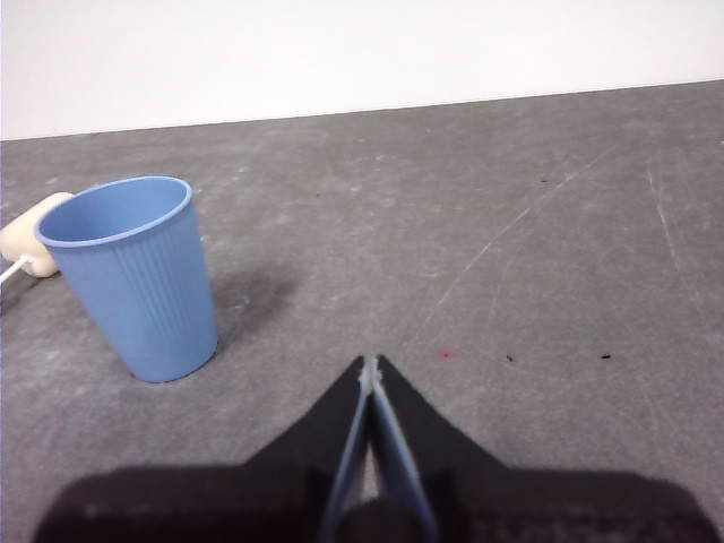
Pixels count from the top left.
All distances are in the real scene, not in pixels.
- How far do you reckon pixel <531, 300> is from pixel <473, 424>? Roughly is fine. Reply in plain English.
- About 109 millimetres apart.
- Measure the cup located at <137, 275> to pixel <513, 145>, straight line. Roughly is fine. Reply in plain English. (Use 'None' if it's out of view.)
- 433 millimetres or so.
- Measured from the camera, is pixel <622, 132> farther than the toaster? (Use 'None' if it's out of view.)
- None
